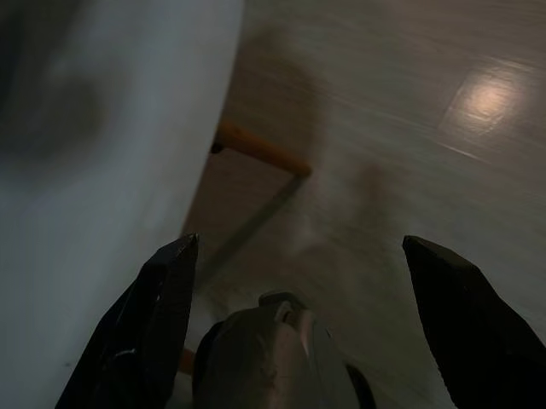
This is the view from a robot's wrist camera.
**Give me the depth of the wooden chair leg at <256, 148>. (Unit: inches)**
15.9 in.

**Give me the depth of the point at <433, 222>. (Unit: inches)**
19.2 in.

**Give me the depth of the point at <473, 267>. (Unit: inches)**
3.4 in.

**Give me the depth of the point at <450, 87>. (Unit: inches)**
21.7 in.

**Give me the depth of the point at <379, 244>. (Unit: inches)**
19.5 in.

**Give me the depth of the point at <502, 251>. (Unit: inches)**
17.9 in.

